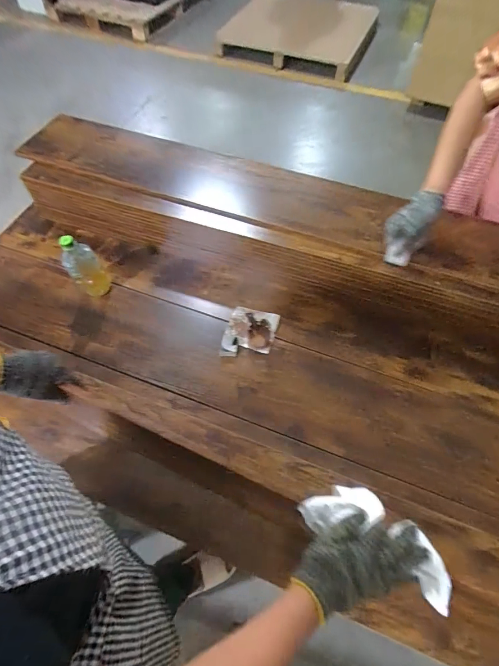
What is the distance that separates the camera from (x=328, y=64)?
2.30 metres

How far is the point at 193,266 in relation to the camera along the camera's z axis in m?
1.06

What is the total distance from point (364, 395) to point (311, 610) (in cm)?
50.8

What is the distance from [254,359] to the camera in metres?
0.91

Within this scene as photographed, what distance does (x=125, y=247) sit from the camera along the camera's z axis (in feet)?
3.67

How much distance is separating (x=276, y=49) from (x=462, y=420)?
2.43 meters

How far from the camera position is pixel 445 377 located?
2.877 feet

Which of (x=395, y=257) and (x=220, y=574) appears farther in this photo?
(x=220, y=574)

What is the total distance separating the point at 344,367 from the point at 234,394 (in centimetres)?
29.1

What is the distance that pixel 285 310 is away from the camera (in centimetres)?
99.3

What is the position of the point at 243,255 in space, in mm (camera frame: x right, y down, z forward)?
(-16, -216, 976)

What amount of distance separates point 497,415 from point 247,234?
76.0 centimetres

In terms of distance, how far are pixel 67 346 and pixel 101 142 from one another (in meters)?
0.66

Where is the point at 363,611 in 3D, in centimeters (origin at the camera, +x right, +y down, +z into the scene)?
(20.8, 50.7, 63.7)

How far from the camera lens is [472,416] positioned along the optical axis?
2.744 feet

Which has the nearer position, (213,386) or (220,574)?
(213,386)

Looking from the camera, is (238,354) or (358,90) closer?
(238,354)

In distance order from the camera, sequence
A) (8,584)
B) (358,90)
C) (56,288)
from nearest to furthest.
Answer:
(8,584), (56,288), (358,90)

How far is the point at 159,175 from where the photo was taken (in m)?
1.12

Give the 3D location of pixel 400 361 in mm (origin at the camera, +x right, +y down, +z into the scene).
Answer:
(389, 75, 902)

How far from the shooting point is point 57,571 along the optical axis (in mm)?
245

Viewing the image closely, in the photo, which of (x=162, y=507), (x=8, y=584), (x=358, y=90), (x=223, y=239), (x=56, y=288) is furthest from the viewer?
(x=358, y=90)

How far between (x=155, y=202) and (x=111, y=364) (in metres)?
0.47
